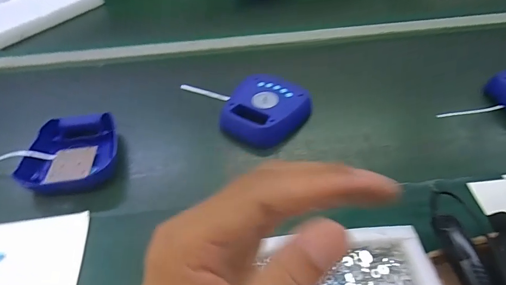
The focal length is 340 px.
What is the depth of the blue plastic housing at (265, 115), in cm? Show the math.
Edge pixels: (220, 111), (311, 111)
Actual size ≈ 19.0 cm
Size in pixels = 311 - 220 = 91 px
Distance = focal length · actual size / size in pixels = 340 · 19.0 / 91 = 71.0 cm
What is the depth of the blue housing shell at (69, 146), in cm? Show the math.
Edge pixels: (13, 172), (113, 172)
Actual size ≈ 19.2 cm
Size in pixels = 113 - 13 = 100 px
Distance = focal length · actual size / size in pixels = 340 · 19.2 / 100 = 65.3 cm
